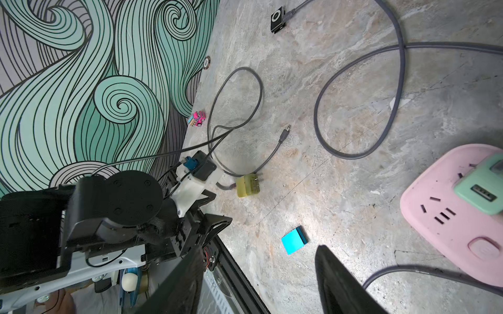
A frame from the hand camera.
Estimate depth: the pink power strip at pixel (463,232).
[A] 0.294 meters
[B] 0.162 meters
-> [B]
Which way must you shift to be aligned with the pink power strip at pixel (463,232): left or right?
[A] left
[B] right
-> [B]
